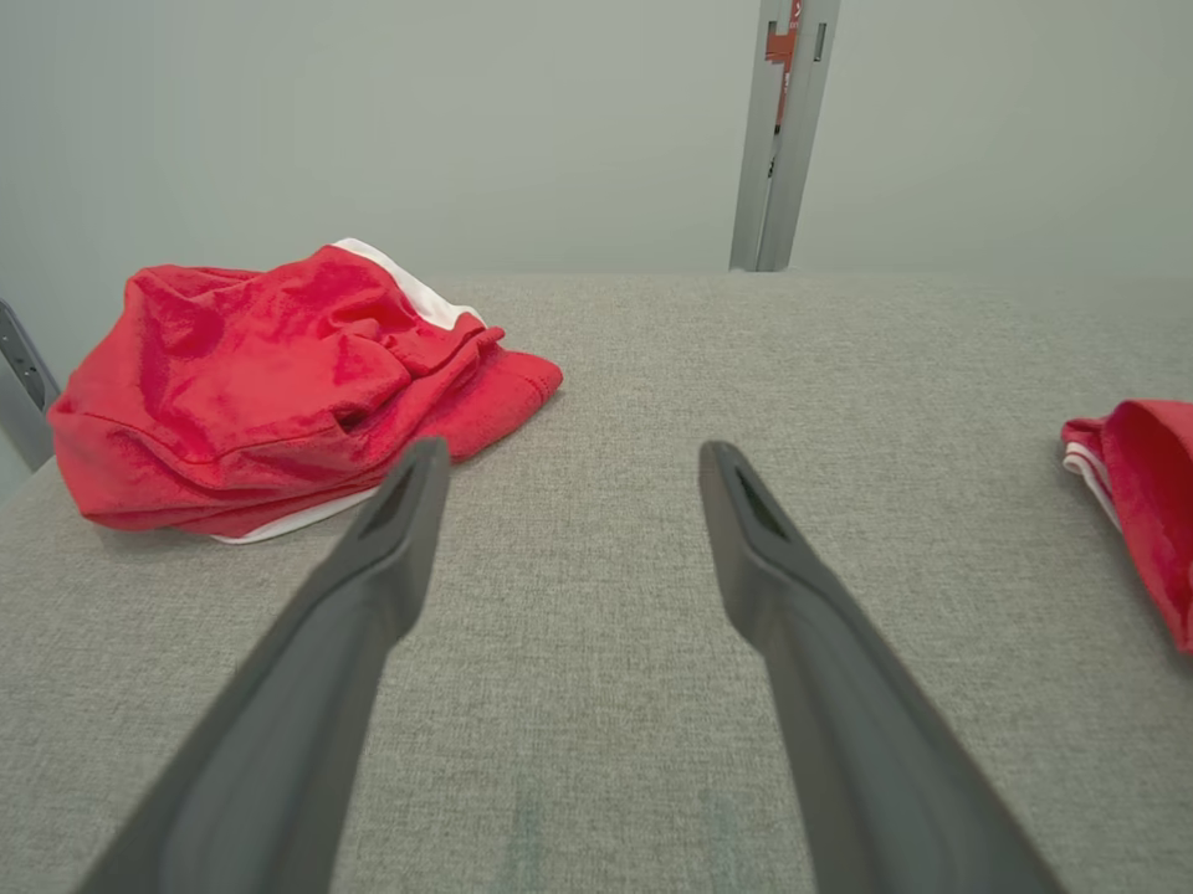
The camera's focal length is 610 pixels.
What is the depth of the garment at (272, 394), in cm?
24.4
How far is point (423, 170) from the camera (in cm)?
68.2
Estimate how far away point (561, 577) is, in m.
0.212
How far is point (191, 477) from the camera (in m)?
0.212
